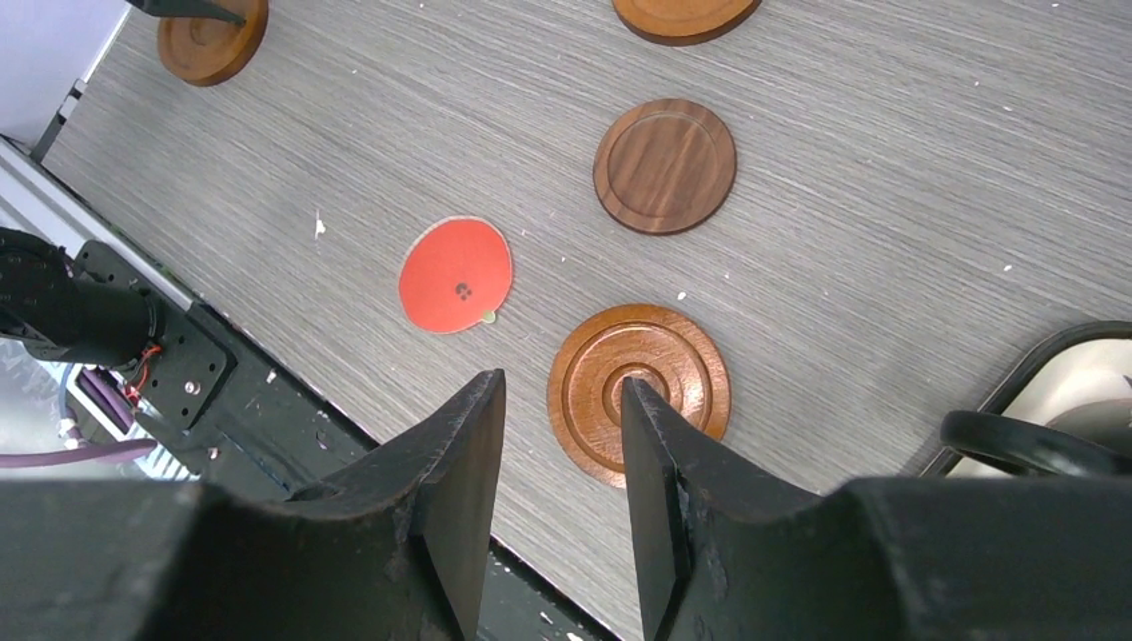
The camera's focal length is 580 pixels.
Is the wooden coaster at x=666, y=150 small enough across to fit between gripper fingers set to 0.2 m? Answer: Yep
quick one: in the image, would the wooden coaster at x=666, y=150 go down or up to get to the stray brown coaster at x=638, y=341? Answer: Down
